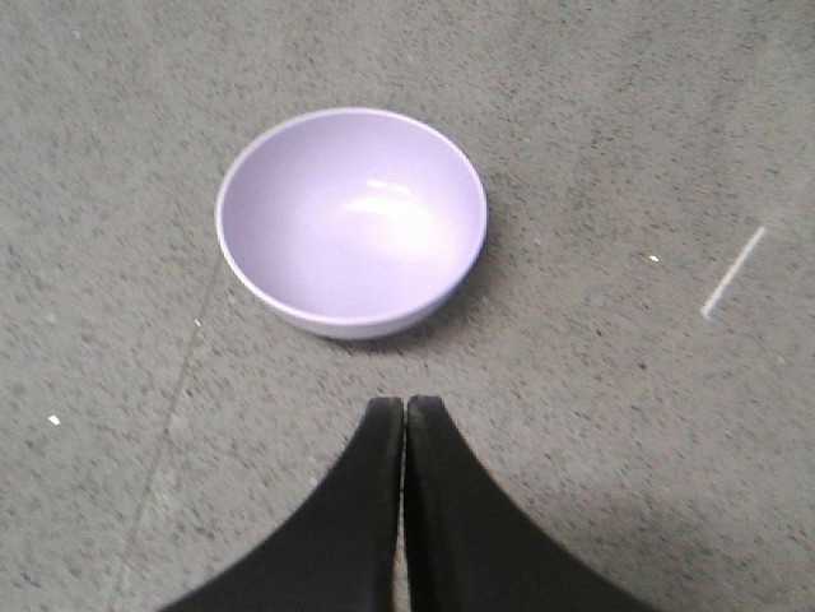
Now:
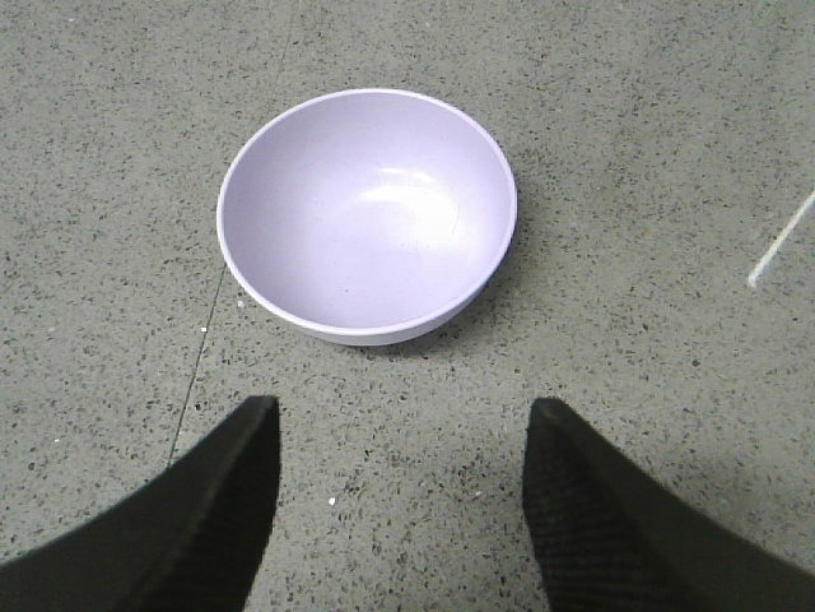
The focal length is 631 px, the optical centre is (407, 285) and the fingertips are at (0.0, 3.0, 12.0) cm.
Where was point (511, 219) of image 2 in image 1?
[480, 232]
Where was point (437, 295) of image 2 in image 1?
[412, 294]
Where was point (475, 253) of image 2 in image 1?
[447, 260]
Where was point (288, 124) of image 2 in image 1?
[282, 136]
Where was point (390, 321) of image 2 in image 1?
[370, 315]
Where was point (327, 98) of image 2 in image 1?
[319, 116]
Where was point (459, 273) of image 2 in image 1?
[432, 277]
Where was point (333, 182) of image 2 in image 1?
[321, 192]
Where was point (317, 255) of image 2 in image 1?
[305, 257]
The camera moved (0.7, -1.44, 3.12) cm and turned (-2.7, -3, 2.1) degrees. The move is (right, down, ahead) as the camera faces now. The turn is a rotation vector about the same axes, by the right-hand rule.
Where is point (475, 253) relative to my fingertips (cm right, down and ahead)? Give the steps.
Match in image 1: (447, 260)
Lens distortion: small
With the camera's turn undone = (447, 260) rotated by (2.7, 3, -2.1) degrees = (479, 228)
Shift in y = 228 - 253 = -25 px
Pixels from centre = 228 - 285 = -57 px
Depth = (focal length × move down - pixels from centre × move ahead) / shift = (631 × (-1.44) - (-57) × 3.12) / (-25) = (-908.64 - (-177.84)) / (-25) = -730.8 / (-25) = 29.2 cm
Right of the camera = (x - centre x) × depth / focal length = (475 - 407) × 29.2 / 631 = 3.1 cm
Down from the camera = (y - centre y) × depth / focal length = (253 - 285) × 29.2 / 631 = -1.5 cm
Offset = (right, down, depth) - fingertips = (3.1, -1.5, 29.2) - (0.0, 3.0, 12.0) = (3.1, -4.5, 17.2) cm
Between the fingers? no
